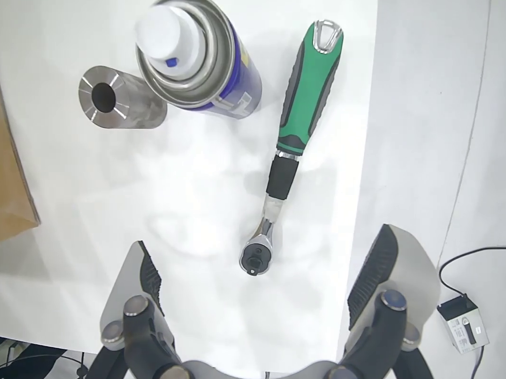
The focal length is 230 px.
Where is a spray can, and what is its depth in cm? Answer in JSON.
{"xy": [193, 60], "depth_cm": 8.4}
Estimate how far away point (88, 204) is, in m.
0.242
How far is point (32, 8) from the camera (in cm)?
17.0
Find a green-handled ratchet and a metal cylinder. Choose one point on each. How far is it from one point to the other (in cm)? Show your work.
Green-handled ratchet: at (318, 58), depth: about 14.6 cm
Metal cylinder: at (115, 100), depth: about 14.9 cm
Gap in the image plane: about 13.8 cm
Depth gap = 14.9 - 14.6 = 0.3 cm
Straight-line distance = sqrt(gap in the image plane^2 + depth gap^2) = sqrt(13.8^2 + 0.3^2) = 13.8 cm
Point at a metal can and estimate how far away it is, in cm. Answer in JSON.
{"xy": [227, 86], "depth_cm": 10.2}
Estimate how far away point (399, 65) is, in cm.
62.8
